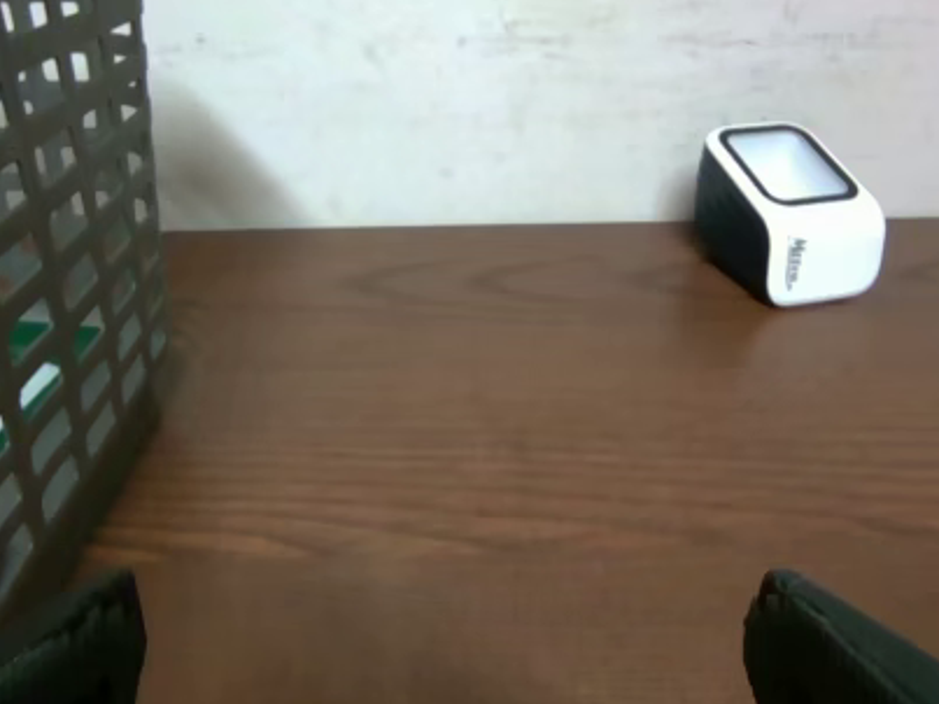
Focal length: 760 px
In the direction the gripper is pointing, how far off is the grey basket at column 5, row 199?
approx. 15 cm
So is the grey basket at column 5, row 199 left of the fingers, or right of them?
left
